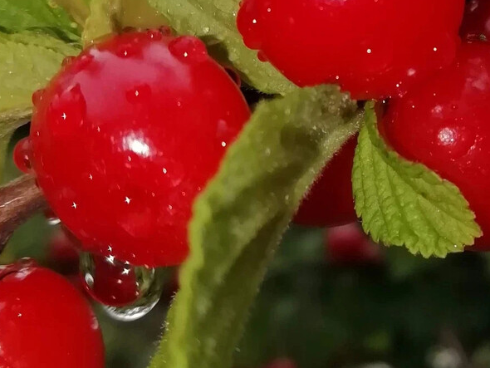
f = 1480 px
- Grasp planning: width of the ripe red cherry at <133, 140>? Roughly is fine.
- 13 millimeters
